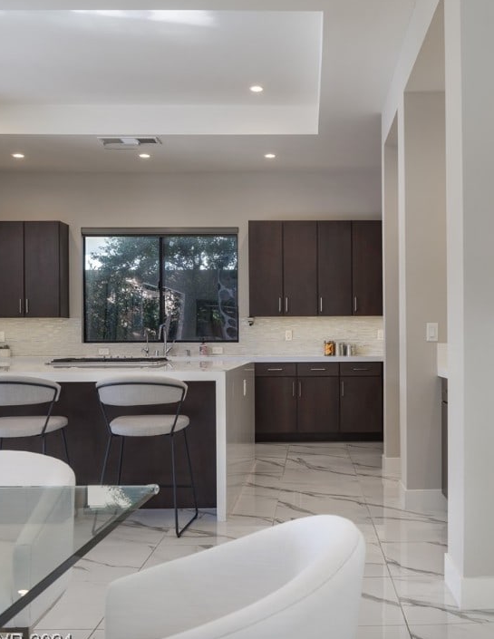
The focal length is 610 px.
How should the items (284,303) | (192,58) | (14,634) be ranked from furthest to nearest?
(284,303)
(192,58)
(14,634)

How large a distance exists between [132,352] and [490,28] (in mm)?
5222

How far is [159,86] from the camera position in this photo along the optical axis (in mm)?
5064

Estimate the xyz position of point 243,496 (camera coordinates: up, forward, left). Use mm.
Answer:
(-1238, 4309, 25)

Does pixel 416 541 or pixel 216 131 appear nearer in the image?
pixel 416 541

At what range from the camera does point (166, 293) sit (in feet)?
23.1

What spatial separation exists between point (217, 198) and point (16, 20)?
3.30 meters

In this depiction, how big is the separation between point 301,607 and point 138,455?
119 inches

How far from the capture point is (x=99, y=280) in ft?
23.1

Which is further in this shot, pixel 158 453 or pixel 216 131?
pixel 216 131

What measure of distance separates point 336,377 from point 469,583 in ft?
12.9

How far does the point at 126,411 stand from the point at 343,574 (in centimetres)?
299

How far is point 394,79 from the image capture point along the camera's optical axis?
4365 mm

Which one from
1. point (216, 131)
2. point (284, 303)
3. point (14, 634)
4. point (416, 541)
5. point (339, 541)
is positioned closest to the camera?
point (339, 541)

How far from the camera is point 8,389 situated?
339cm

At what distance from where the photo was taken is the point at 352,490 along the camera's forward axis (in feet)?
14.7

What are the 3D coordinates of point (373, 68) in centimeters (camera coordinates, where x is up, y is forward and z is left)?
(176, 429, -89)

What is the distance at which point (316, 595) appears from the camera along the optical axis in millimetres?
1017

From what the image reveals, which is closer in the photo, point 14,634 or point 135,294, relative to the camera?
point 14,634

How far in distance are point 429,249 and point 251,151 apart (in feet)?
8.48

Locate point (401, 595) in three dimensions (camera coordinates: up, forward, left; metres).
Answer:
(-1.20, 2.68, -0.67)

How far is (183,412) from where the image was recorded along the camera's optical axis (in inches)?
154

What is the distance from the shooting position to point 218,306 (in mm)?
7016
